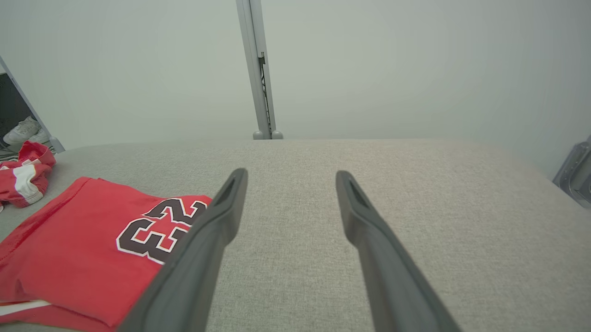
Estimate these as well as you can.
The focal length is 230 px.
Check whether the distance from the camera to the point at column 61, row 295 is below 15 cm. nope
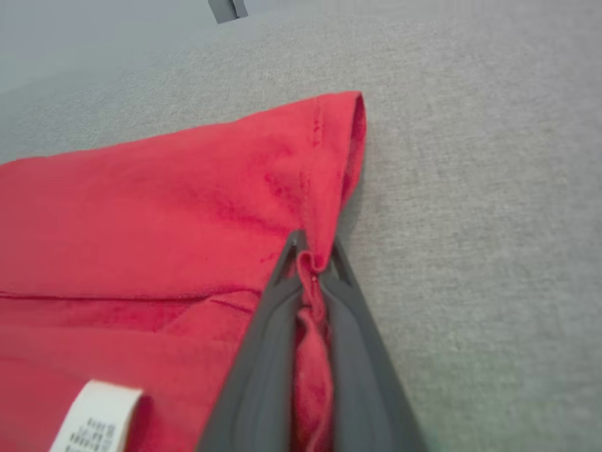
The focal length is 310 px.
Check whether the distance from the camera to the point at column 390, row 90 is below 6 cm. nope
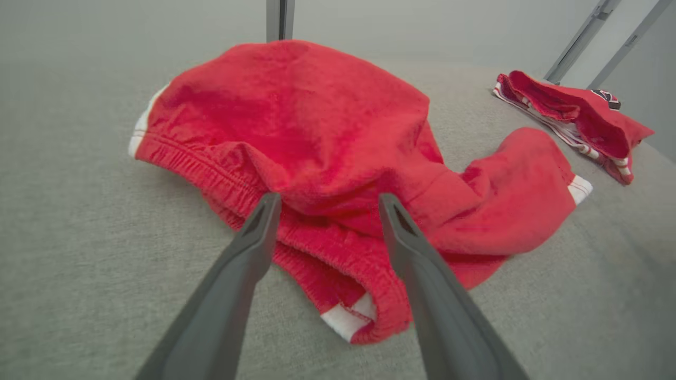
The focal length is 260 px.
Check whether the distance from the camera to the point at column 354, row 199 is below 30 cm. yep
